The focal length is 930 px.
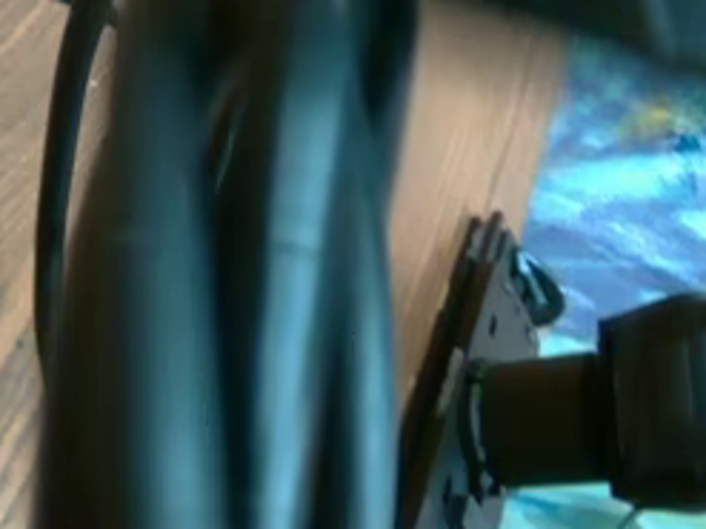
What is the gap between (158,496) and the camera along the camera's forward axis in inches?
2.36

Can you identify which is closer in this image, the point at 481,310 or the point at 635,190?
the point at 481,310

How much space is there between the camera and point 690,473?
374mm

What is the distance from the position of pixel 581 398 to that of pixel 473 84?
10.94 inches

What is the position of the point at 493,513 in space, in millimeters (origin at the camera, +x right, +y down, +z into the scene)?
(68, 124, 463)

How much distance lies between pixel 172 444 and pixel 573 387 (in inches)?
15.03

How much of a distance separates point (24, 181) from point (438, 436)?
0.230 m

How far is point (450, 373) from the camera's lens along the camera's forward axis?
46.7 centimetres

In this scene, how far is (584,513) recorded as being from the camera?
1.452 meters

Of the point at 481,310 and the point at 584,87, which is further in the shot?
the point at 584,87

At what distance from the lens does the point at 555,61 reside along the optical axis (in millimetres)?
807

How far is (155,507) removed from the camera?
59mm

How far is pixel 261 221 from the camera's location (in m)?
0.069

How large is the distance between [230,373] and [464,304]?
0.461m

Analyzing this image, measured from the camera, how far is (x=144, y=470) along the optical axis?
0.060 metres

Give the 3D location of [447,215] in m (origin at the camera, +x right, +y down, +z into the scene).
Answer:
(0.054, -0.028, 0.558)

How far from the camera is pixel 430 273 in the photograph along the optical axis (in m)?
0.524

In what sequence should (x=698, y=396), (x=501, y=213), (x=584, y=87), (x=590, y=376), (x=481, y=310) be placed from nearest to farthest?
1. (x=698, y=396)
2. (x=590, y=376)
3. (x=481, y=310)
4. (x=501, y=213)
5. (x=584, y=87)

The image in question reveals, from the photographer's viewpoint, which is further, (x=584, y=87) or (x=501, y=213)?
(x=584, y=87)

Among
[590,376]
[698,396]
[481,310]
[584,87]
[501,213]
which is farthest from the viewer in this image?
[584,87]

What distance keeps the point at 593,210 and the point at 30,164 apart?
33.85 inches

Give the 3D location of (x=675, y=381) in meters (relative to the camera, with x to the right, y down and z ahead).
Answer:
(0.128, 0.048, 0.385)

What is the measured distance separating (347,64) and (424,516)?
356 mm
